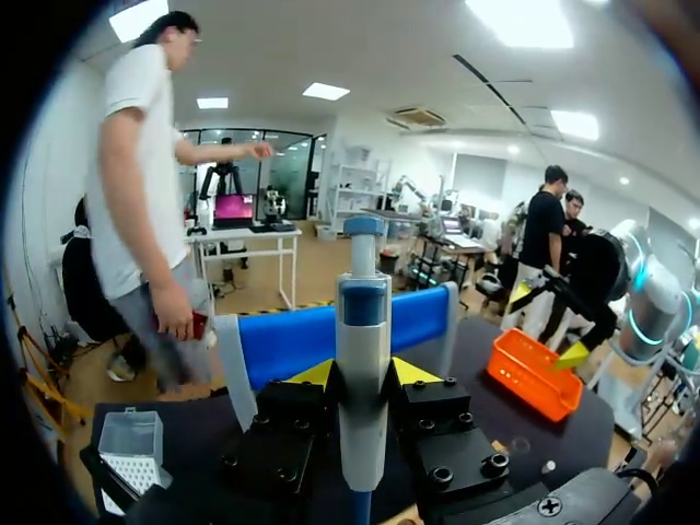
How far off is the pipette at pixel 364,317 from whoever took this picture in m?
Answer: Looks like 0.086 m.
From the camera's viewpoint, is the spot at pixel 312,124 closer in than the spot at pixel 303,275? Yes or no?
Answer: no
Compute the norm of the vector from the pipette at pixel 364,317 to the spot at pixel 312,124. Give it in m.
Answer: They're about 5.958 m apart.
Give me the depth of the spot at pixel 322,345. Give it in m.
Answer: The depth is 0.214 m.
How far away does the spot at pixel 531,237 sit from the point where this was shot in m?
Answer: Somewhere near 1.309 m.
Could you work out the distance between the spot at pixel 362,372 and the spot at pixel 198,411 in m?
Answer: Somewhere around 0.418 m.
